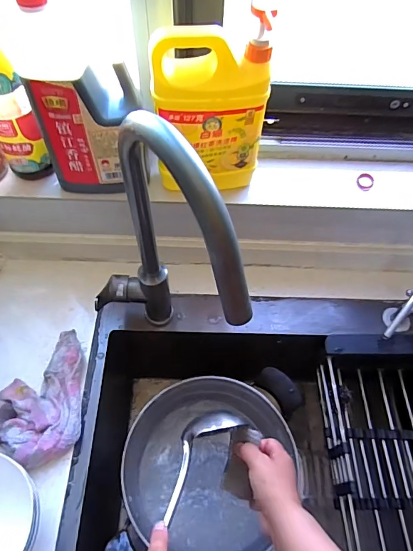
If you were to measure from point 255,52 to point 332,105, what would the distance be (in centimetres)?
24.8

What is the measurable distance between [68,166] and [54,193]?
0.218 ft

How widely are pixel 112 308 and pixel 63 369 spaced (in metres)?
0.125

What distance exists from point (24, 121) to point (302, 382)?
2.356 feet

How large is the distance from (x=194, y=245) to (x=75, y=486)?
0.394 m

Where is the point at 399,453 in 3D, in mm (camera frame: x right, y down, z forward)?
(298, 274, 629)

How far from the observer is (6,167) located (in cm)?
60.4

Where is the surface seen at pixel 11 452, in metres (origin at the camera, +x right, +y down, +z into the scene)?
(-0.245, 0.221, 0.504)

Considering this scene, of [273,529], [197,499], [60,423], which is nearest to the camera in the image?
[273,529]

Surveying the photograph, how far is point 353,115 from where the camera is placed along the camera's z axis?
2.144ft

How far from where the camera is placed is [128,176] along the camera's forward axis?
38.2 centimetres

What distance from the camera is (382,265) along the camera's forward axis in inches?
27.11

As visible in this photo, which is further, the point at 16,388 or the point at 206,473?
the point at 206,473

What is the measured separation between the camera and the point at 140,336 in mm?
818

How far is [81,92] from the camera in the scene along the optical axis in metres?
0.458

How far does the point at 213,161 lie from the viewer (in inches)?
21.60

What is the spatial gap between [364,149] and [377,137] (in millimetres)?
27

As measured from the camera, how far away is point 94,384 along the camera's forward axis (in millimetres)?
586

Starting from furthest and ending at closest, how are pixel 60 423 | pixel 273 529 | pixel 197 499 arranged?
pixel 197 499 > pixel 60 423 > pixel 273 529

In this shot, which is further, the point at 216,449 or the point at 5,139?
the point at 216,449

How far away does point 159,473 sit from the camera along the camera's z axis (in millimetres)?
663

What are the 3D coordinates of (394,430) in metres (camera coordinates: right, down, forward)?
(0.299, 0.245, 0.643)

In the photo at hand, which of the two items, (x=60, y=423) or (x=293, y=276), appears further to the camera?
(x=293, y=276)
